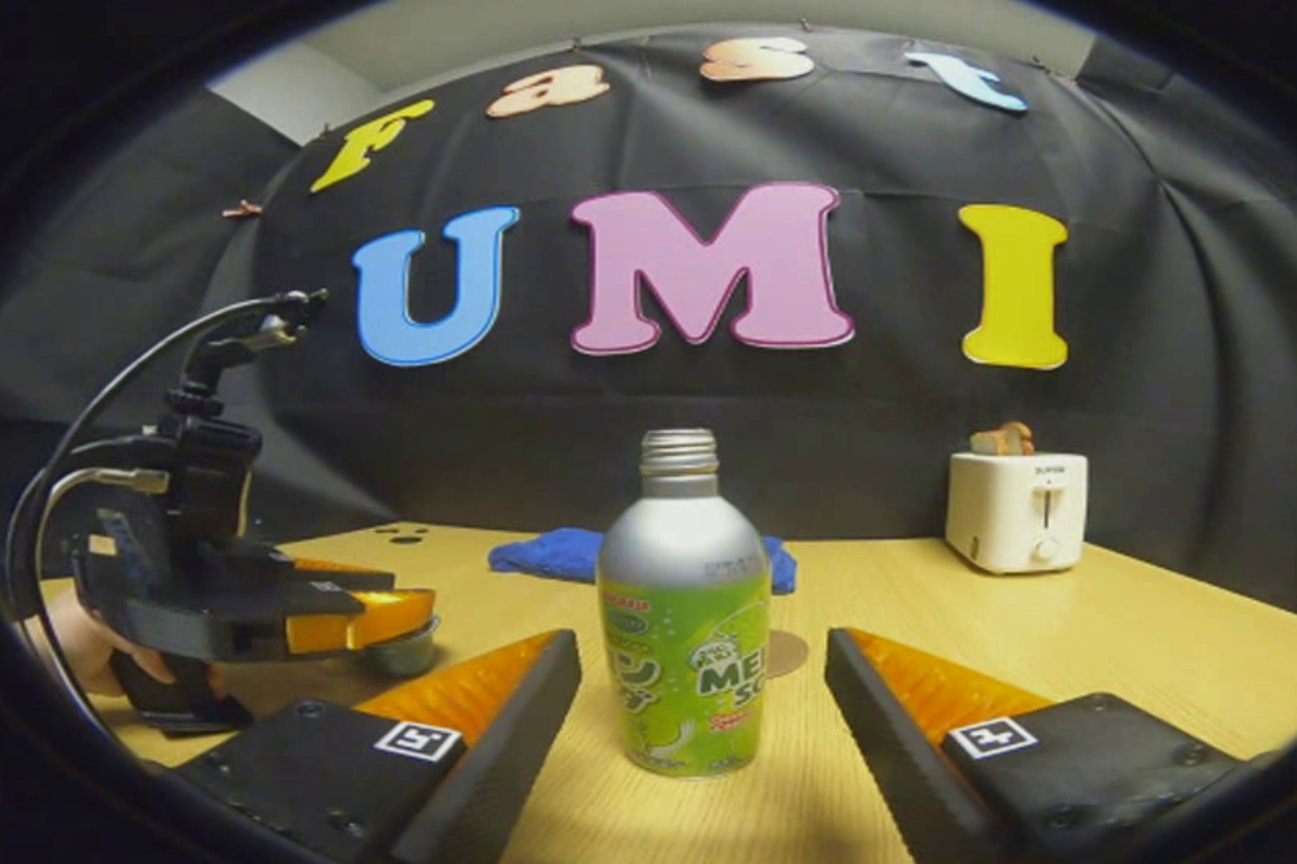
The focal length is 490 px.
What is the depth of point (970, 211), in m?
0.535
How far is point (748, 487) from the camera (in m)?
0.672
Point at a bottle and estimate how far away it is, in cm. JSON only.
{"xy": [686, 615], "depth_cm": 16.4}
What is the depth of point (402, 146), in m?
0.601
